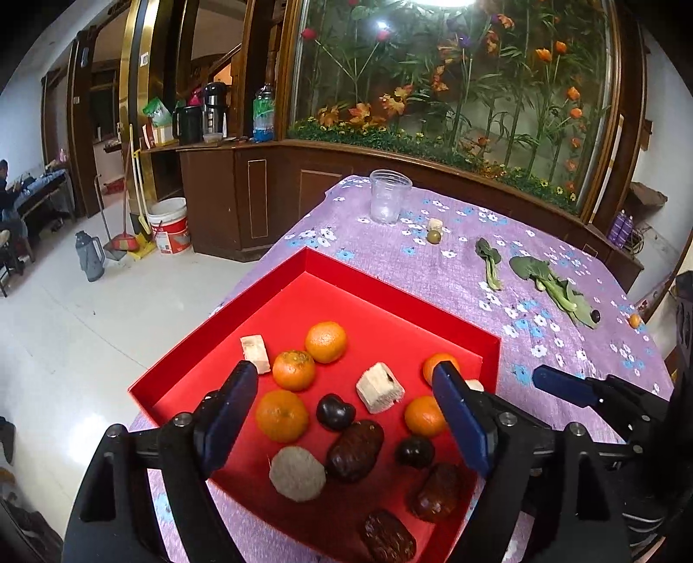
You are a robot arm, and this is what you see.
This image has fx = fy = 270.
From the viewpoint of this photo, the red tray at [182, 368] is 18.0 centimetres away.
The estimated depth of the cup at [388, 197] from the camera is 44.2 centimetres.
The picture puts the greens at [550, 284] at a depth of 37.3 centimetres.
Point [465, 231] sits 51.1 centimetres from the camera.
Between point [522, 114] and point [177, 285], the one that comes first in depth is point [522, 114].
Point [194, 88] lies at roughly 121.9 centimetres from the camera.
